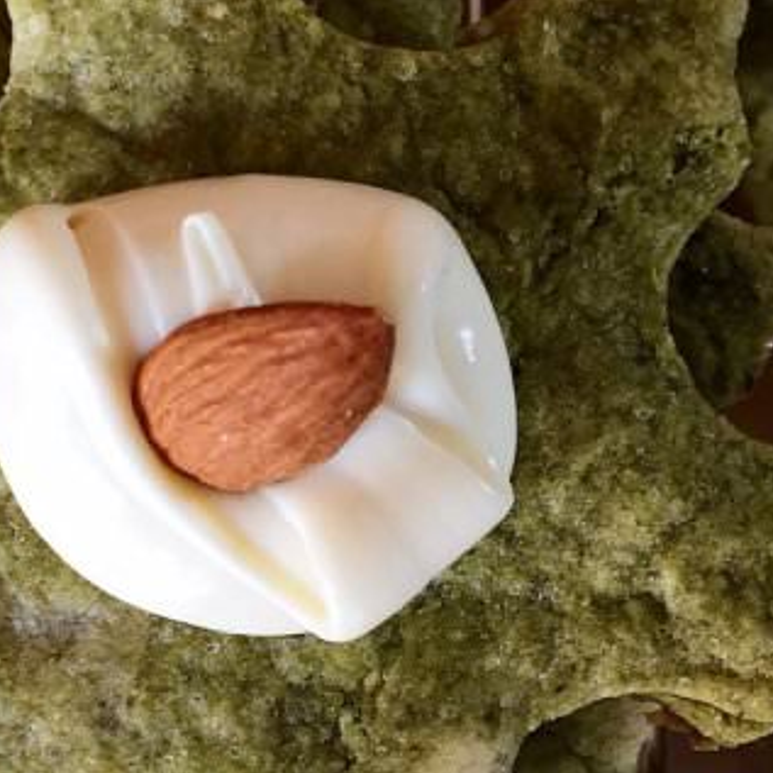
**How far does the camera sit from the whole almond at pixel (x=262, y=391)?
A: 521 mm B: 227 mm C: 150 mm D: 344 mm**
B: 227 mm

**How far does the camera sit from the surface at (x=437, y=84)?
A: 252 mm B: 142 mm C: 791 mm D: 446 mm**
A: 252 mm

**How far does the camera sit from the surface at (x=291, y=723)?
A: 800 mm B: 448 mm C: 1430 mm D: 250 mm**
D: 250 mm

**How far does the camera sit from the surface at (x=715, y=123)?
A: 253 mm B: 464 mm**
A: 253 mm

